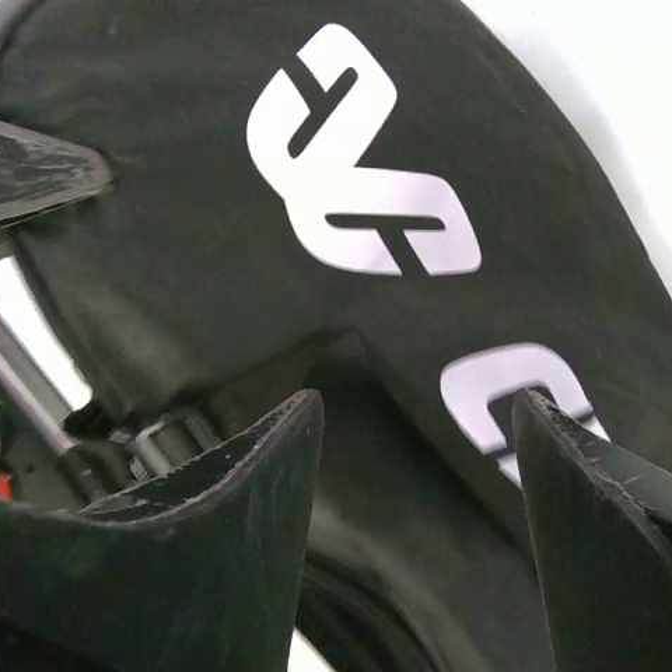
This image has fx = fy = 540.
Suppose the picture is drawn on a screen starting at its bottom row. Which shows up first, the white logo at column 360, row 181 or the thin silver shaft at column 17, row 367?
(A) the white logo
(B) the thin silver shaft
B

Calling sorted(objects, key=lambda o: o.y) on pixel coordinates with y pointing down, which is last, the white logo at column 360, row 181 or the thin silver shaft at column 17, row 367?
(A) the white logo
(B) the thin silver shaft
B

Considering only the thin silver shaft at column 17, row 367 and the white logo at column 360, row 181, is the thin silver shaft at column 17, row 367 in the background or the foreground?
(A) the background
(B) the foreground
A

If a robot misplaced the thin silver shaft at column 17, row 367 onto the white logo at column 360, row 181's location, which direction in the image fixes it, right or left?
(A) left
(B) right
A

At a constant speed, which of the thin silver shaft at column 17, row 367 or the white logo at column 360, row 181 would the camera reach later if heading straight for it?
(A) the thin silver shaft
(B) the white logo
A

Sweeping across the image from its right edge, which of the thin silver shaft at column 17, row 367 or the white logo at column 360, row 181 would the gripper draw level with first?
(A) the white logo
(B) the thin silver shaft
A

